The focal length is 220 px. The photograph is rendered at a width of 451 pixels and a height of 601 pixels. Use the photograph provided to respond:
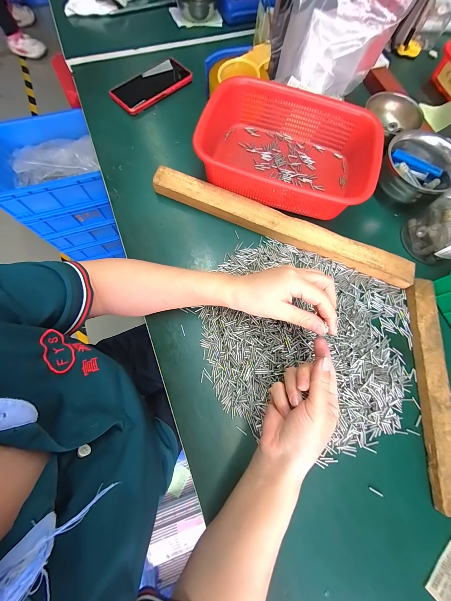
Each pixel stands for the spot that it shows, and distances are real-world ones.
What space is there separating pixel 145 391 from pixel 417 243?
0.55 meters

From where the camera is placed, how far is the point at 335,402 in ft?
0.77

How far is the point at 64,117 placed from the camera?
2.382 ft

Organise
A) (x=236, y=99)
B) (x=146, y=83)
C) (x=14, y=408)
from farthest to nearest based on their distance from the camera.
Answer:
(x=146, y=83), (x=236, y=99), (x=14, y=408)

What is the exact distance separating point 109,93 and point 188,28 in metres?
0.28

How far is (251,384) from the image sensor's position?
0.30 metres

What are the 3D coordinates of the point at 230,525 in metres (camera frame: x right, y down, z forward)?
(0.005, 0.233, 0.226)

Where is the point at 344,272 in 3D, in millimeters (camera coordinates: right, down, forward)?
(195, -45, 360)

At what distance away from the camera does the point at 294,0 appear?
37.0 centimetres

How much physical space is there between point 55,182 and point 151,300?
2.176ft

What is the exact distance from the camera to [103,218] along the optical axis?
33.44 inches

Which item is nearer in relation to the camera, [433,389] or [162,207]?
[433,389]

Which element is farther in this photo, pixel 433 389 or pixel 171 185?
pixel 171 185

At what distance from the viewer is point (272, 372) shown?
301 mm

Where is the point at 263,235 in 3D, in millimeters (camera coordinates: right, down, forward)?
(65, -112, 375)

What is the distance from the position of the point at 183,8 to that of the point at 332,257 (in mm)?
688

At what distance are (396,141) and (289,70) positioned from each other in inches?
9.92

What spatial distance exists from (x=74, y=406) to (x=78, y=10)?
88.3 cm

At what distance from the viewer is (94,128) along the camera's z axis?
42.8cm

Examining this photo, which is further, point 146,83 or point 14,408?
point 146,83

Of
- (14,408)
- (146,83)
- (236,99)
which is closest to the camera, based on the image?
(14,408)

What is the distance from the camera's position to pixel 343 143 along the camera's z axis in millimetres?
416

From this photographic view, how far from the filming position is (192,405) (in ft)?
0.99
